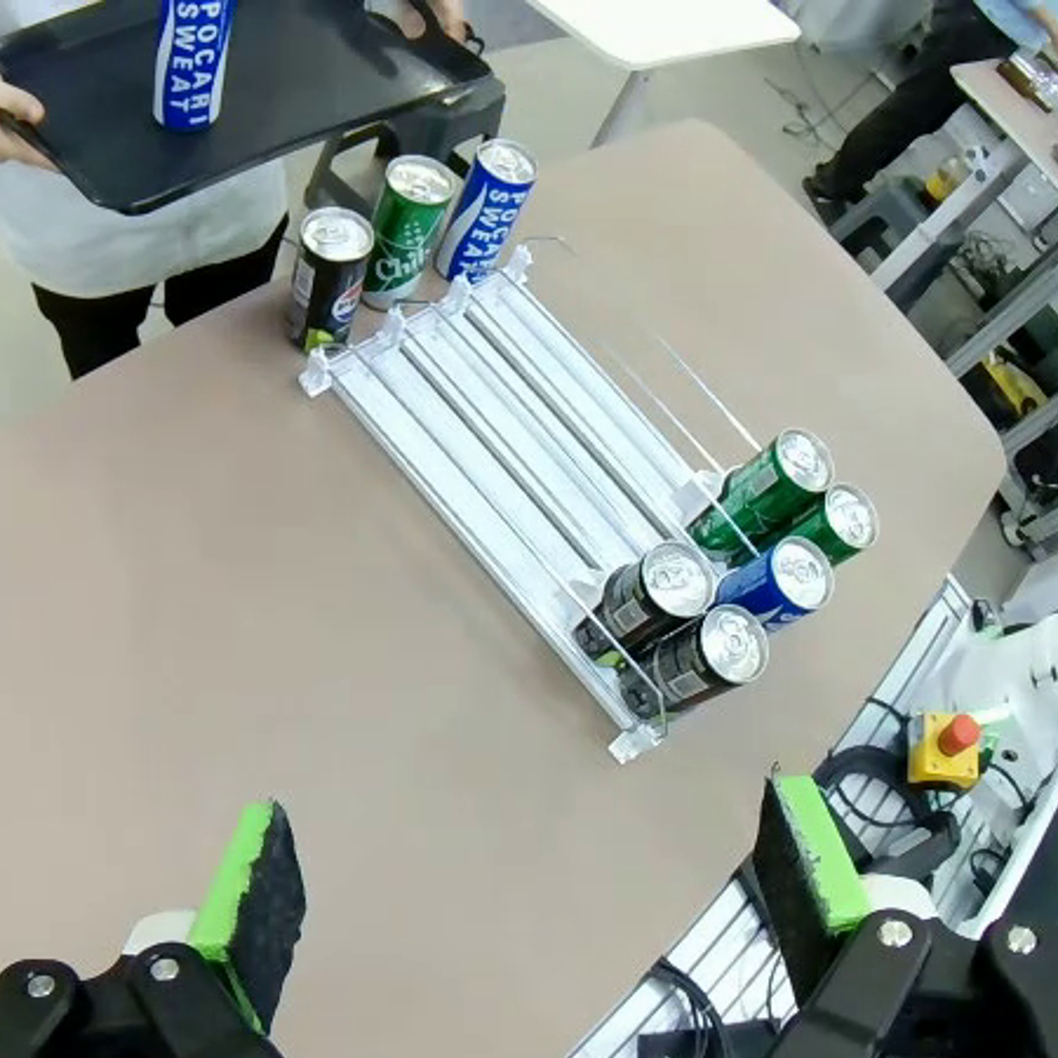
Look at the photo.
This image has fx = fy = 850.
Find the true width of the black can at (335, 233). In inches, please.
1.9in
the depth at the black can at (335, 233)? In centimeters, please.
56.6cm
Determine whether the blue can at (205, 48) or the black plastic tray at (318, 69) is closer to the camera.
The blue can
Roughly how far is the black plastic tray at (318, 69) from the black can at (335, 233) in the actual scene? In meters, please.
0.196m
